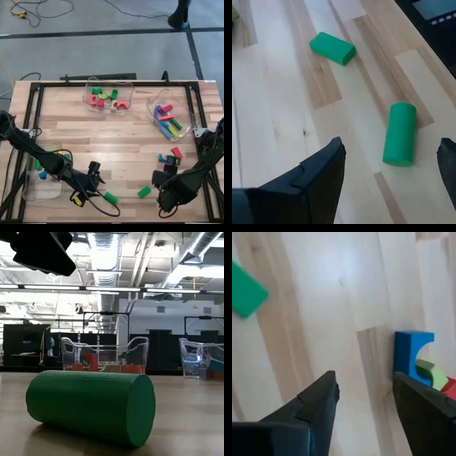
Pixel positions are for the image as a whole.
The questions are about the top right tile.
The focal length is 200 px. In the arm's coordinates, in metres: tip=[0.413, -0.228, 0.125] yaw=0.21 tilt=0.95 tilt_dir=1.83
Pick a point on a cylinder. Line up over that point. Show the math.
Cylinder: at (399, 134)
Spot straight below the gripper: (390, 194)
Gap right in the picture ≈ 0.011 m
Gap up in the picture ≈ 0.049 m
Picture right, in the arm's axes = (cos(yaw), sin(yaw)) = (cos(0.21), sin(0.21)) = (0.978, 0.208)
Picture up, in the arm's axes = (-sin(yaw), cos(yaw)) = (-0.208, 0.978)
Move = gap right · picture right + gap up · picture up = 0.011 · (0.978, 0.208) + 0.049 · (-0.208, 0.978) = (0.001, 0.050) m
Goal = tip + move = (0.413, -0.228) + (0.001, 0.050) = (0.414, -0.178) m
Length of the move = √(0.001² + 0.050²) = 0.050 m
Lined up before the move (within 0.02 m)? 0.050 ≥ 0.02, so no
